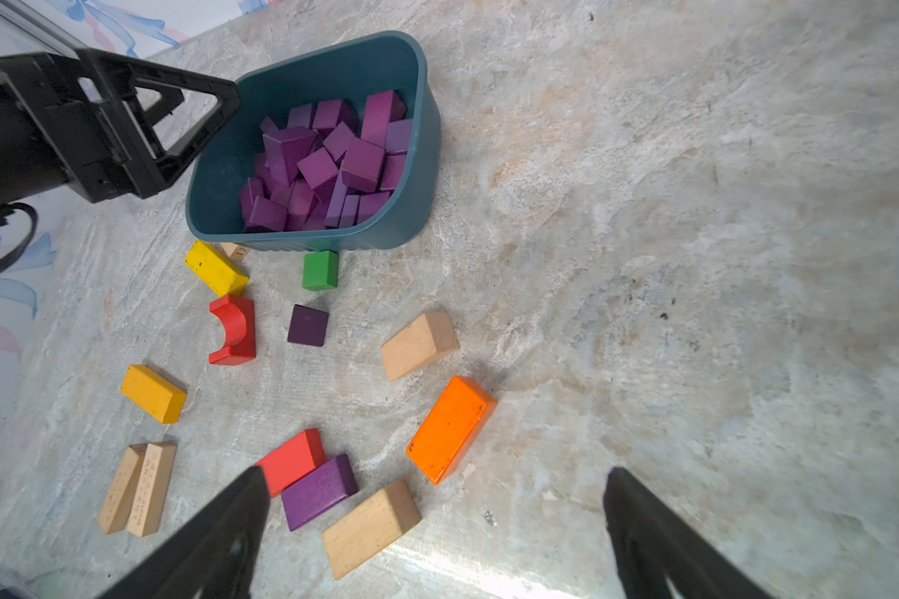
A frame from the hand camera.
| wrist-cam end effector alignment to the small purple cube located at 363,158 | 7 cm left and 4 cm up |
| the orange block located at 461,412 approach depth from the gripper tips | 12 cm |
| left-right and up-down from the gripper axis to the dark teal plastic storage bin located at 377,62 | 6 cm left and 11 cm up |
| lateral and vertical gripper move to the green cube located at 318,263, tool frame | 12 cm left and 5 cm down |
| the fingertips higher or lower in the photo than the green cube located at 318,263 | lower |
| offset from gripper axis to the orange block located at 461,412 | 1 cm right and 9 cm down |
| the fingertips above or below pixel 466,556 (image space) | above |
